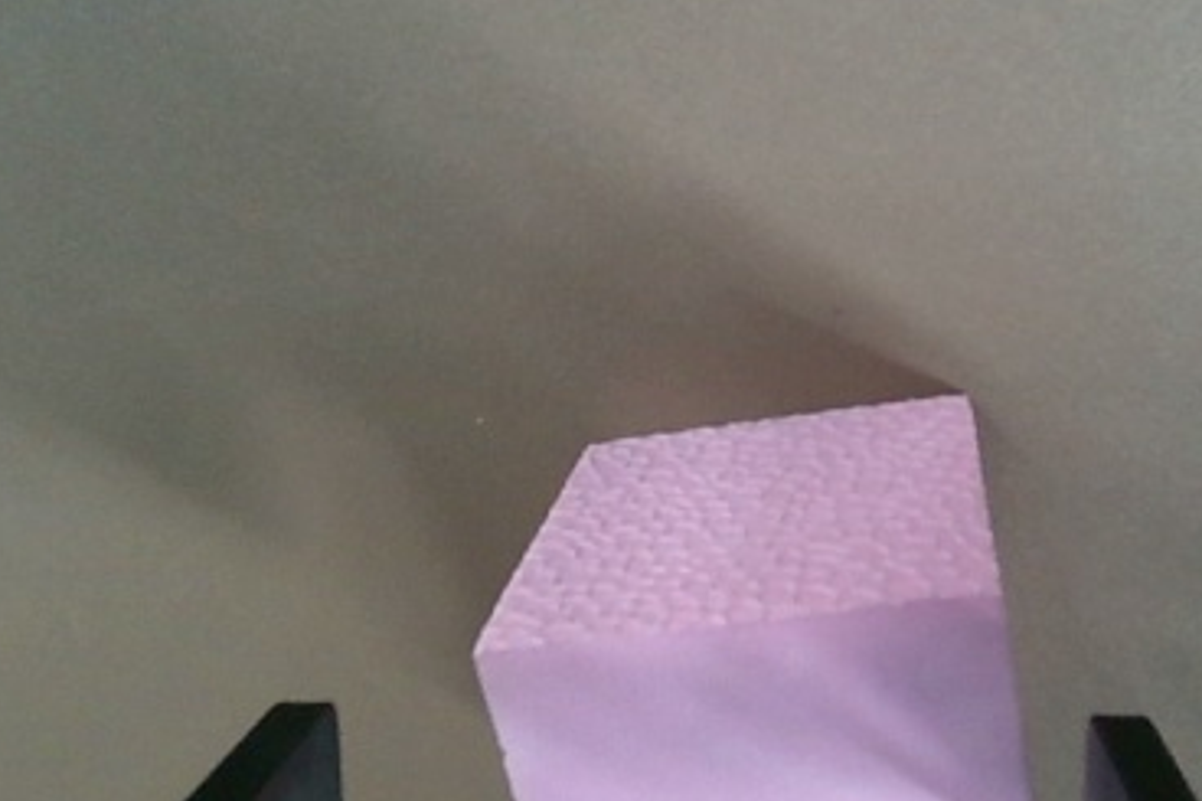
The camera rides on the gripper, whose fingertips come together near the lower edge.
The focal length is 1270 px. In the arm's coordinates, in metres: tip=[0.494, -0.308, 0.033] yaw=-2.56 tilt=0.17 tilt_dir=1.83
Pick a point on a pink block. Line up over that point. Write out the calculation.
Pink block: at (752, 691)
Spot straight below the gripper: (714, 777)
Gap right in the image ~ 0.007 m
Gap up in the image ~ 0.028 m
Image right, in the arm's axes = (cos(yaw), sin(yaw)) = (cos(-2.56), sin(-2.56)) = (-0.836, -0.549)
Image up, in the arm's axes = (-sin(yaw), cos(yaw)) = (0.549, -0.836)
Move = gap right * image right + gap up * image up = 0.007 * (-0.836, -0.549) + 0.028 * (0.549, -0.836) = (0.010, -0.027) m
New position = tip + move = (0.494, -0.308) + (0.010, -0.027) = (0.504, -0.335) m
Length of the move = sqrt(0.010**2 + (-0.027)**2) = 0.029 m
Lined up already (within 0.02 m)? 0.029 >= 0.02, so no
